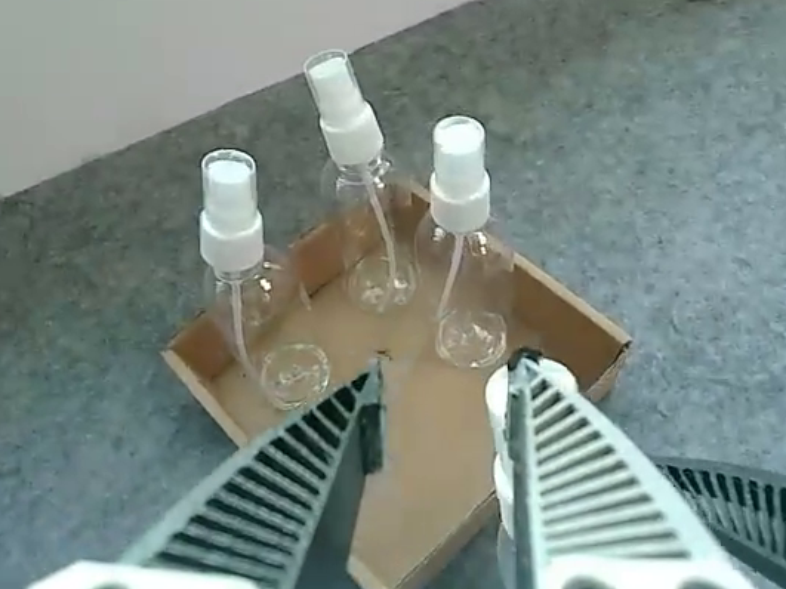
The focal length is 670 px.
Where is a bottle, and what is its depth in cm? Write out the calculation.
Pixel: (255, 292)
Opposite edges: (208, 298), (291, 266)
Size in the image = √((291 - 208)² + (298 - 266)²) = 89 px
Physical size ≈ 3.6 cm
Depth = focal length · physical size / size in the image = 670 · 3.6 / 89 = 27.1 cm
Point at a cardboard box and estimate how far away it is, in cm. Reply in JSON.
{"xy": [428, 500], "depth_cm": 30.2}
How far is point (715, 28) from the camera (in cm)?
46.5
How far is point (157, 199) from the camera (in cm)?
42.7
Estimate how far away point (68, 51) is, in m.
0.400
